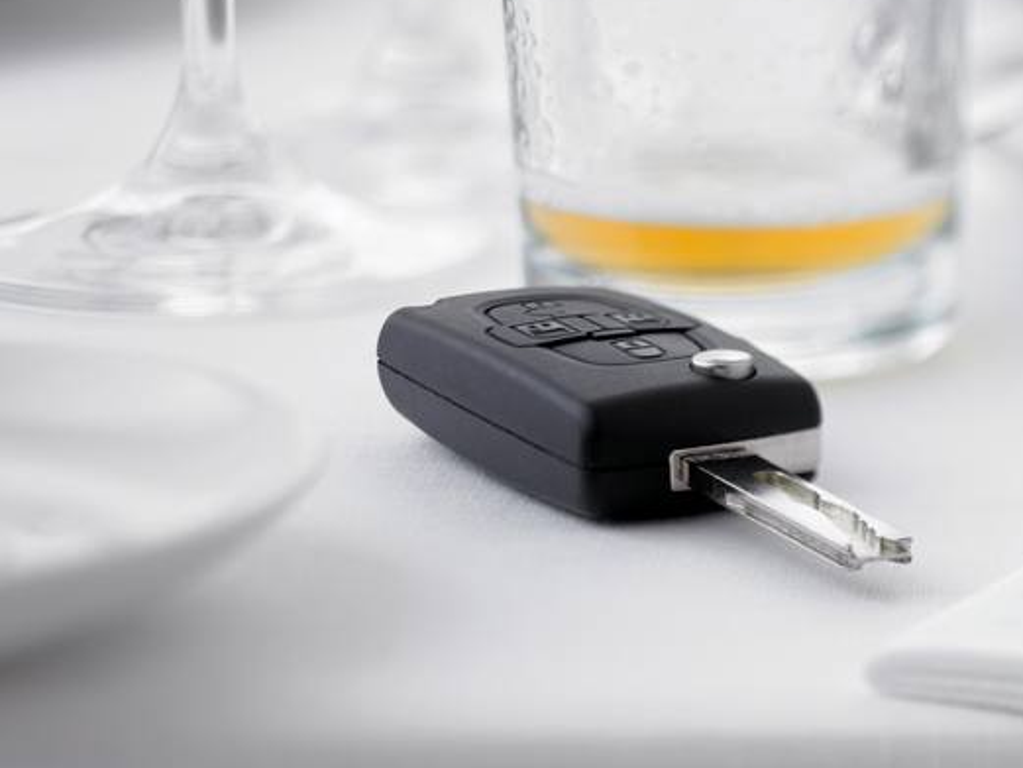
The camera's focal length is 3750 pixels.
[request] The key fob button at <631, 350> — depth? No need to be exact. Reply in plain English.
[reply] The estimated depth of the key fob button at <631, 350> from the camera is 53 centimeters.
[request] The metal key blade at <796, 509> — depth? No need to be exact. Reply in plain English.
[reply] The estimated depth of the metal key blade at <796, 509> from the camera is 50 centimeters.
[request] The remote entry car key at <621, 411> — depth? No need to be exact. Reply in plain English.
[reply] The estimated depth of the remote entry car key at <621, 411> from the camera is 51 centimeters.
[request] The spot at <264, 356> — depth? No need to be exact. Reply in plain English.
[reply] The estimated depth of the spot at <264, 356> from the camera is 60 centimeters.
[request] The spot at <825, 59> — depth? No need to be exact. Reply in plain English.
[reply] The estimated depth of the spot at <825, 59> from the camera is 60 centimeters.
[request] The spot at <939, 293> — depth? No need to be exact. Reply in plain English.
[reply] The estimated depth of the spot at <939, 293> from the camera is 62 centimeters.
